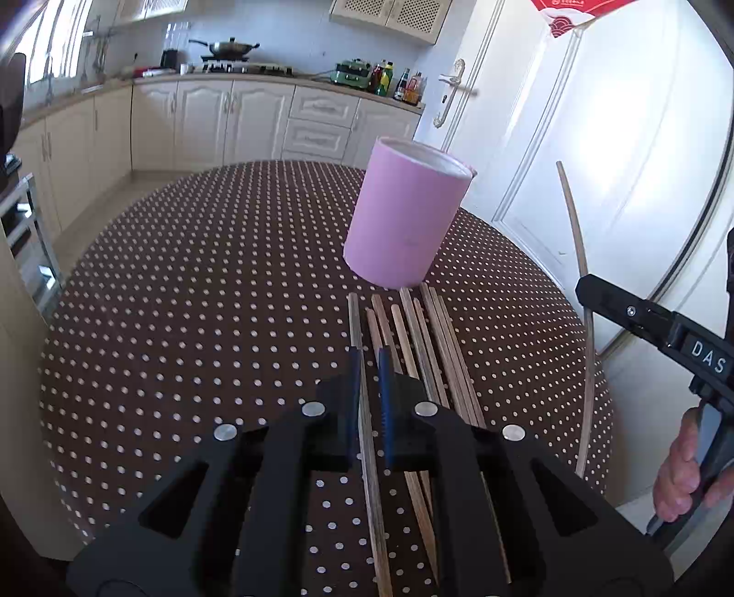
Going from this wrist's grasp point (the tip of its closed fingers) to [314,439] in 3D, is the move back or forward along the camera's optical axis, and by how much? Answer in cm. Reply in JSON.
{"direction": "back", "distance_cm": 6.3}

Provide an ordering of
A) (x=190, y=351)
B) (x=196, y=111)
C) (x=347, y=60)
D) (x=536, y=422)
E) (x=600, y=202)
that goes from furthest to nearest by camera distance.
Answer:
(x=347, y=60) > (x=196, y=111) > (x=600, y=202) > (x=536, y=422) > (x=190, y=351)

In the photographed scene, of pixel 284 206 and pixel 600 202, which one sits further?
pixel 600 202

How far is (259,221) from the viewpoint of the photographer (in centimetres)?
25.3

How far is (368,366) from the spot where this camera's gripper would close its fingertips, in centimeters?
4.4

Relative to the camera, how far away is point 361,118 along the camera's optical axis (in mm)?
1531

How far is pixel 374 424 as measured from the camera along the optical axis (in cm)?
14.3

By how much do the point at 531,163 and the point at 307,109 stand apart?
56.57 inches

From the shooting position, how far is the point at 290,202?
0.973 feet

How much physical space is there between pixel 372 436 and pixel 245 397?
0.232 feet

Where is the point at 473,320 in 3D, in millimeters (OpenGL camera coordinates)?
(90, -33, -234)

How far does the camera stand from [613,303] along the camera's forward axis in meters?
0.11

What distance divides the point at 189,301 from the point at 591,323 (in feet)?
0.84

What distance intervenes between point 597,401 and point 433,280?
21.5 cm

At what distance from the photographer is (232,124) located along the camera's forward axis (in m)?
1.41

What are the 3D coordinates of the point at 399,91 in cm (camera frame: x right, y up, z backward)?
(19.5, 124.0, -152.2)

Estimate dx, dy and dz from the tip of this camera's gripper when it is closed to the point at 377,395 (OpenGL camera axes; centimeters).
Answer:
(0.5, -3.1, -2.7)

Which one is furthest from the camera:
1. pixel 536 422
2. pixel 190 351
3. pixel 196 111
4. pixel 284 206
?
pixel 196 111

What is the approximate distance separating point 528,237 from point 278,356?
528 mm

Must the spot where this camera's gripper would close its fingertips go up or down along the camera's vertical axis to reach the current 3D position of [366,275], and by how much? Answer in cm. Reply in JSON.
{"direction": "up", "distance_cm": 4.1}

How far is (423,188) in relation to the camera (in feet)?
0.58

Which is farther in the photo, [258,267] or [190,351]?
[258,267]

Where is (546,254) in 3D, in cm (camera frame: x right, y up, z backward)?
(33.5, 5.5, -46.1)

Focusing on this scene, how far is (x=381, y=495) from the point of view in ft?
0.37

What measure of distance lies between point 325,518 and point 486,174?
2.273 ft

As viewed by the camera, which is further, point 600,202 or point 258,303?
point 600,202

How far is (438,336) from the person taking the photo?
0.20 metres
